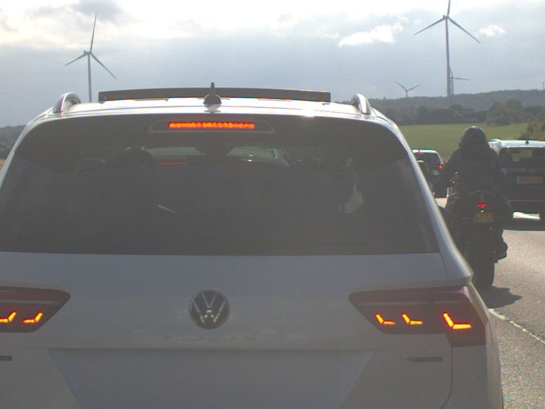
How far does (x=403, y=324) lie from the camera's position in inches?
202

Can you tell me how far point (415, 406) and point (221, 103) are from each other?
1908mm

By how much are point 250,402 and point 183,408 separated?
0.62ft

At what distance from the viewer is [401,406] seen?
5.06 meters

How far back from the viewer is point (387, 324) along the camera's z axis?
5.07 m

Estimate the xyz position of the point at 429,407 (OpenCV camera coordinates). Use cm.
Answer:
(44, 56, 510)

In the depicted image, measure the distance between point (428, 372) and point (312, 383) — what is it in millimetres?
440

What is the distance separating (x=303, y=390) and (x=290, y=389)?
0.05 m

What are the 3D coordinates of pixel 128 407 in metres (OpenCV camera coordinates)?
(-0.40, 0.56, 5.10)

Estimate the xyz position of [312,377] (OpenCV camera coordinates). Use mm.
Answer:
(116, 502, 5365)

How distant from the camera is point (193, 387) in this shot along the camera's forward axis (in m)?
5.10

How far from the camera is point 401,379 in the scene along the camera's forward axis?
5.05 meters

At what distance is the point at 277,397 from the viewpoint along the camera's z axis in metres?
5.05

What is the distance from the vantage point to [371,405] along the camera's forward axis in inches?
197

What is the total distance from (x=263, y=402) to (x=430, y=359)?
18.9 inches

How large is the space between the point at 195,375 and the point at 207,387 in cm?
5

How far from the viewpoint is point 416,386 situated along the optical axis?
5068 mm

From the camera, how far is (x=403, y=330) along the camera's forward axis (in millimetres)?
5087
